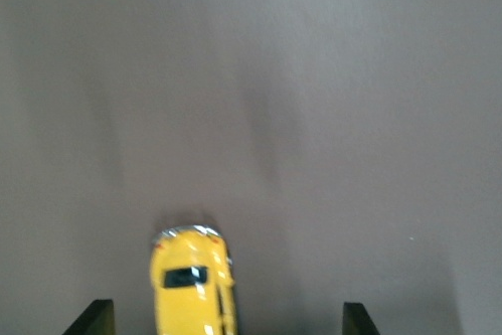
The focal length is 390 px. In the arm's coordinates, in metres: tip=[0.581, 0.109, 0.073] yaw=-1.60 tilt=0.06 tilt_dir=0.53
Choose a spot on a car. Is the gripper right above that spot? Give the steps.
Car: at (197, 330)
Going straight down, the gripper lands at: (243, 256)
Gap right in the image: about -0.023 m
Gap up in the image: about -0.032 m
Image right, in the arm's axes = (cos(yaw), sin(yaw)) = (cos(-1.60), sin(-1.60)) = (-0.029, -1.000)
Image up, in the arm's axes = (-sin(yaw), cos(yaw)) = (1.000, -0.029)
Move = gap right * image right + gap up * image up = -0.023 * (-0.029, -1.000) + (-0.032) * (1.000, -0.029) = (-0.031, 0.024) m
Goal = tip + move = (0.581, 0.109) + (-0.031, 0.024) = (0.550, 0.133) m
Distance to move = sqrt((-0.031)^2 + 0.024^2) = 0.039 m
Lined up (within 0.02 m)? 0.039 >= 0.02, so no
